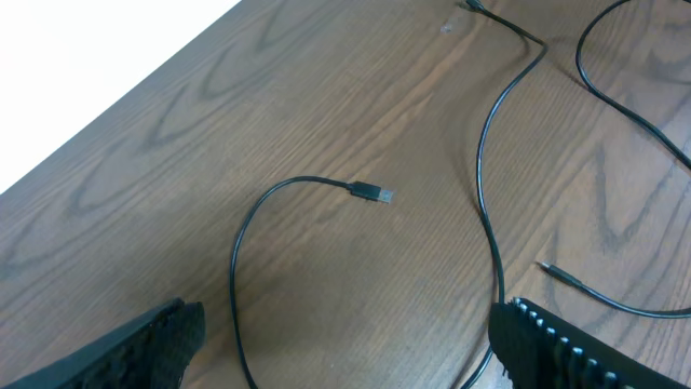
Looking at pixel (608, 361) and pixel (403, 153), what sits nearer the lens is pixel (608, 361).
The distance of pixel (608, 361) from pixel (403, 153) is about 12.8 inches.
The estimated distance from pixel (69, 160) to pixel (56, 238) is 4.2 inches.
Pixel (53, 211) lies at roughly 15.6 inches from the camera.
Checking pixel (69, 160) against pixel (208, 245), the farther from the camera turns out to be pixel (69, 160).
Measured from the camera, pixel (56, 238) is 14.9 inches away.
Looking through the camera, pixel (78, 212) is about 15.4 inches away.
